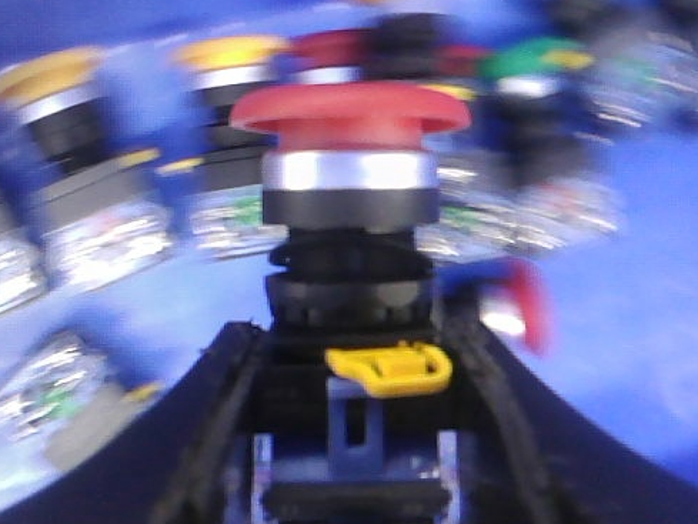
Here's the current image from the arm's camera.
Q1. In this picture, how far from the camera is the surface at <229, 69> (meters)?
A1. Approx. 0.235 meters.

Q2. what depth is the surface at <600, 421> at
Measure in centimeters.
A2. Approx. 29.3 centimeters.

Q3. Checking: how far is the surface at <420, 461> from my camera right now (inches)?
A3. Approx. 4.2 inches.

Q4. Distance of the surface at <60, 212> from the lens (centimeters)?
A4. Approx. 23.2 centimeters.

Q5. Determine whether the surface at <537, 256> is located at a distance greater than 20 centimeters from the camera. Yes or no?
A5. Yes.

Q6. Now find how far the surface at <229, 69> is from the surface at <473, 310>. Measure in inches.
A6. Approx. 4.8 inches.

